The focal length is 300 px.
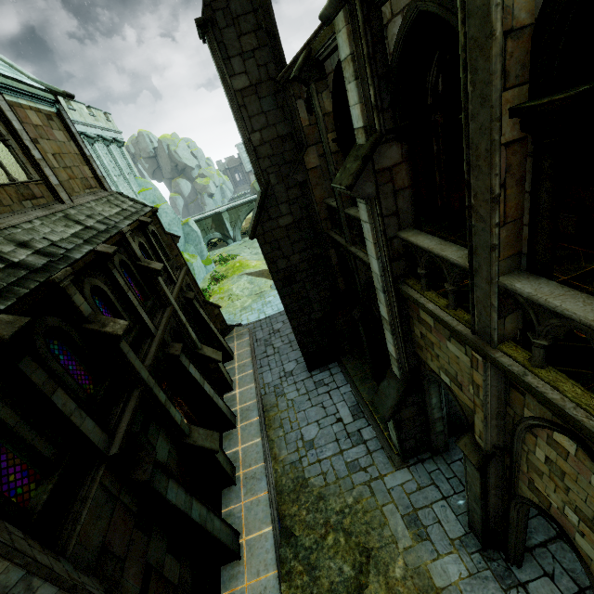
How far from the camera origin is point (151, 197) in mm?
27656

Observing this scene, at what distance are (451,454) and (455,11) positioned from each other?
441 inches

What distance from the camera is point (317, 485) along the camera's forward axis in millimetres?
10352

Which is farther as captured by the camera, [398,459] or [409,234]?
[398,459]

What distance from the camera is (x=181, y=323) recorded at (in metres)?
13.4

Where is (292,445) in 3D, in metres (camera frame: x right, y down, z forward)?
(-0.17, 6.00, 11.97)

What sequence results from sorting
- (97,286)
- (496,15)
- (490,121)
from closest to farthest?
(496,15) → (490,121) → (97,286)

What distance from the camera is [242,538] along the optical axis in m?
9.38

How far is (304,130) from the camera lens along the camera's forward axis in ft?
34.3

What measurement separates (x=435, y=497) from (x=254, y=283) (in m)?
20.8

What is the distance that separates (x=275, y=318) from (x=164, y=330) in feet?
33.9

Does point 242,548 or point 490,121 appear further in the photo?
point 242,548

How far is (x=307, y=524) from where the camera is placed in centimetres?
942

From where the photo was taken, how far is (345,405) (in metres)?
12.9

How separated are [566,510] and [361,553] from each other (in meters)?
5.94

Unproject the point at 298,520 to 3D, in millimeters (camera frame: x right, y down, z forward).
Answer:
(45, 7228, 9617)

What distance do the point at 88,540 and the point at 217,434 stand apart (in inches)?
211

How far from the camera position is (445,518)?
8492mm

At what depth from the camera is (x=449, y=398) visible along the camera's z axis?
9.45m

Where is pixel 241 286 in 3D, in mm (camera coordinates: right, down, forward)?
(-4953, -957, 26641)

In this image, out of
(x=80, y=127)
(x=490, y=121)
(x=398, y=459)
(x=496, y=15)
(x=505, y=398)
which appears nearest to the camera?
(x=496, y=15)

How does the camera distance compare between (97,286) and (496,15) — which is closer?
(496,15)

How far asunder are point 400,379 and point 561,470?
4453 mm
